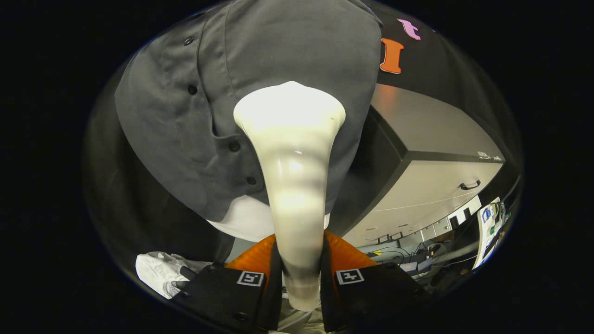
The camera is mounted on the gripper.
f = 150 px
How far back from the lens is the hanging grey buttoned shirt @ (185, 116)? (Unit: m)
0.145 meters
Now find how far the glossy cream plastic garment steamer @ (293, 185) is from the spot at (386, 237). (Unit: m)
0.669 meters
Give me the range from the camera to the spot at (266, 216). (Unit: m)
0.306 meters
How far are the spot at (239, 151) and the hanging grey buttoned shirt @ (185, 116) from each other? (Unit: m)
0.101 meters
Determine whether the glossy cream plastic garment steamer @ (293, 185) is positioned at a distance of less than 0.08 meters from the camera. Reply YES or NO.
NO
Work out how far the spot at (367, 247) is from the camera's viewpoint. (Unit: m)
0.976 meters
